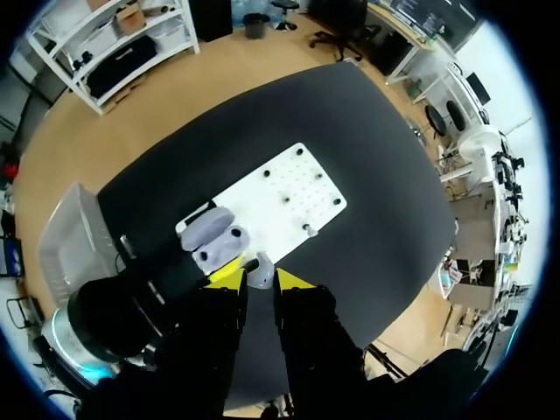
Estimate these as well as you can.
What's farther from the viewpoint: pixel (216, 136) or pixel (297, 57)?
Pixel (297, 57) is further.

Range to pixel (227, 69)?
Roughly 124.0 cm from the viewpoint.

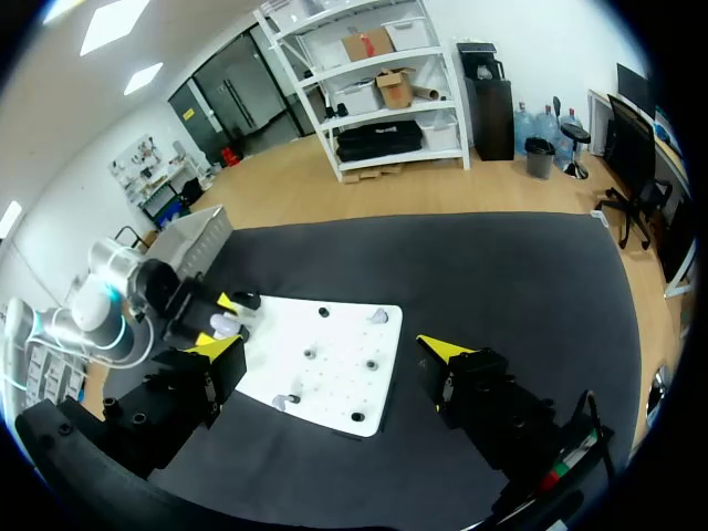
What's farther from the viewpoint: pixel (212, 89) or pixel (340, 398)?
Pixel (212, 89) is further.

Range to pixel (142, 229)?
Roughly 285.2 cm from the viewpoint.

